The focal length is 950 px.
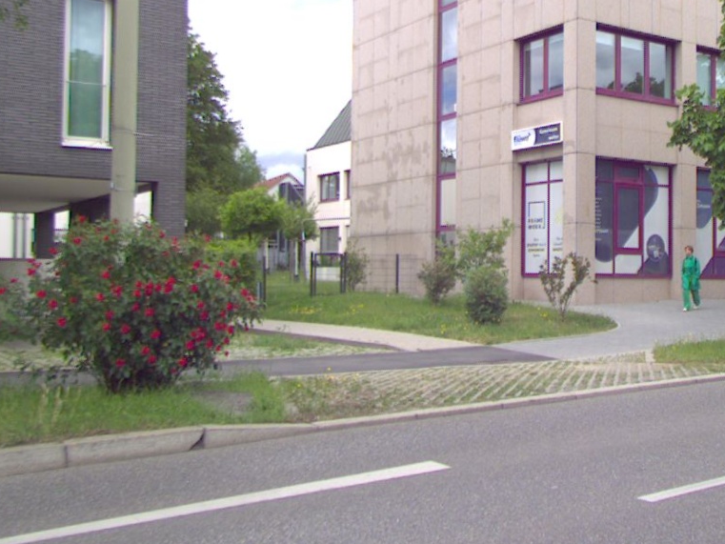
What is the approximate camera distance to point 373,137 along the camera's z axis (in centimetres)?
3216

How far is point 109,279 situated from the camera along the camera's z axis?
8.62m

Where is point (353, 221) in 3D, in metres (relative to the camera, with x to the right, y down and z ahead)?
(-0.23, -1.70, 33.31)

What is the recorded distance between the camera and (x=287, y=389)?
32.2 feet

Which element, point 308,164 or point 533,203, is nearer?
point 533,203

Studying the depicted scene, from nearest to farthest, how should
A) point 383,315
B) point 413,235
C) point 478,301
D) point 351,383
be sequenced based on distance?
point 351,383, point 478,301, point 383,315, point 413,235

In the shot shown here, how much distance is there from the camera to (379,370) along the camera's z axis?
12492 millimetres

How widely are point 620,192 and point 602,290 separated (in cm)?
252

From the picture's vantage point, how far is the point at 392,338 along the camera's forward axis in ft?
56.0

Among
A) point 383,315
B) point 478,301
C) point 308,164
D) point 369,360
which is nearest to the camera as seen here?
point 369,360

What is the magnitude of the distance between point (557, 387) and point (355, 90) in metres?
24.7

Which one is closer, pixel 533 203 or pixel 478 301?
pixel 478 301

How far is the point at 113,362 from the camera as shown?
871 cm

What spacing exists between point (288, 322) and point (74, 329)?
45.5 ft

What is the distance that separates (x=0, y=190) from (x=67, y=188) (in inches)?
68.6

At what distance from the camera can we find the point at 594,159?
23.0 m

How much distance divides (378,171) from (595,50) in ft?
27.8

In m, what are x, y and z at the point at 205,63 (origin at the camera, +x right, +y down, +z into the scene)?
(-9.31, -12.09, 58.24)

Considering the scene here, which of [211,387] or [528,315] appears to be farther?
[528,315]

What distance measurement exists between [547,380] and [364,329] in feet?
29.6

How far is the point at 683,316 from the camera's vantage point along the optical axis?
64.5ft

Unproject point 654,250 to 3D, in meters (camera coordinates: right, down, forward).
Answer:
(7.82, -0.56, 24.64)

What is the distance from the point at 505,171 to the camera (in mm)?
25529
